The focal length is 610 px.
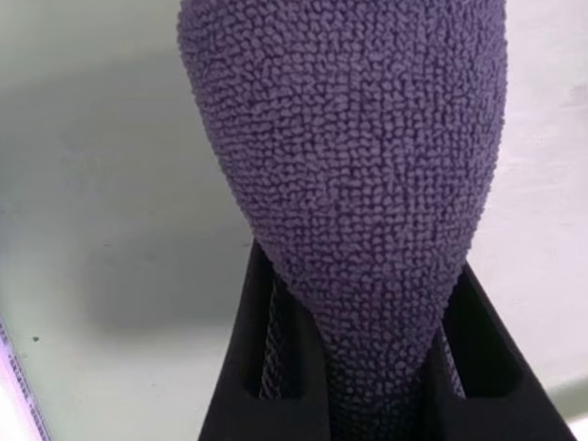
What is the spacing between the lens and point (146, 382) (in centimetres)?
19.2

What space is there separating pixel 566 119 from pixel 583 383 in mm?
102

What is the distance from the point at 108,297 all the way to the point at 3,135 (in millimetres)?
54

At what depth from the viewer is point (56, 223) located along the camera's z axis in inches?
6.82

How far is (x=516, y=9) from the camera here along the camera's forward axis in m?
0.18

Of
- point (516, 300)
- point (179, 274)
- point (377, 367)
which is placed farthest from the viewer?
point (516, 300)

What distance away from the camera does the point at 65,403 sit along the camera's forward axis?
18.8cm

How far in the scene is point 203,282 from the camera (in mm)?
187

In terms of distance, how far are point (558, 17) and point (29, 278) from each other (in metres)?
0.17

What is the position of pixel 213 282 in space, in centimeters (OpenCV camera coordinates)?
(-2.5, 1.9, 18.8)

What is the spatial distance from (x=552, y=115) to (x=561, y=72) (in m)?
0.01

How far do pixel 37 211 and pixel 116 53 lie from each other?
0.05 metres

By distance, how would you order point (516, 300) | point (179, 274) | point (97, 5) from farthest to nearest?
point (516, 300) → point (179, 274) → point (97, 5)

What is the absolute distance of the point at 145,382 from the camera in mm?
192

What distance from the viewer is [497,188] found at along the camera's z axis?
0.20 metres

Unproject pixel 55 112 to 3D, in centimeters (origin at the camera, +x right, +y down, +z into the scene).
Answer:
(-6.4, -2.9, 16.5)

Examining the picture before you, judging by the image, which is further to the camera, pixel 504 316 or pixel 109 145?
pixel 504 316

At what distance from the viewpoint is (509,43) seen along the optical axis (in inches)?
7.30

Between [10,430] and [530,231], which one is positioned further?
[530,231]

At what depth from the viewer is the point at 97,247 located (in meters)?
0.18

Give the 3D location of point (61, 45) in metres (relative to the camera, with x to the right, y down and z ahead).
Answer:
(-0.061, -0.046, 0.161)

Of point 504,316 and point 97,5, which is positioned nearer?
point 97,5
